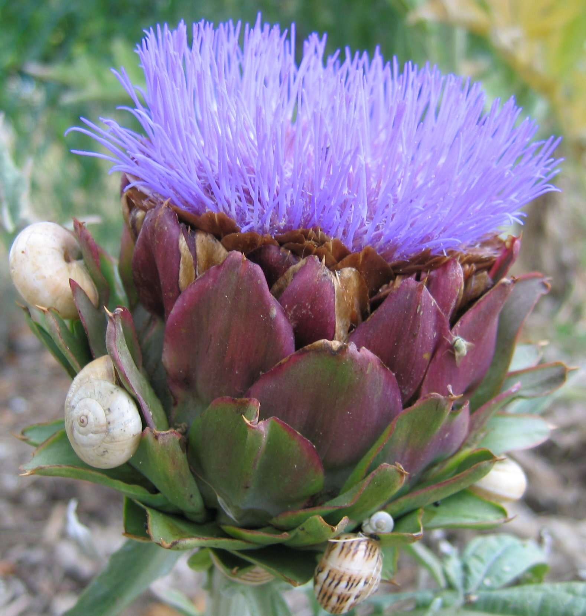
(1) how far away is the artichoke flower head from the camera in this shot
Solution: 169mm
(2) Range to the point at (396, 357)?
Solution: 174mm
(3) What distance separates the purple thistle florets from the camera?
Solution: 182mm
(4) Is the point at (348, 322) less than 87mm out from the lens? (yes/no)
Solution: No
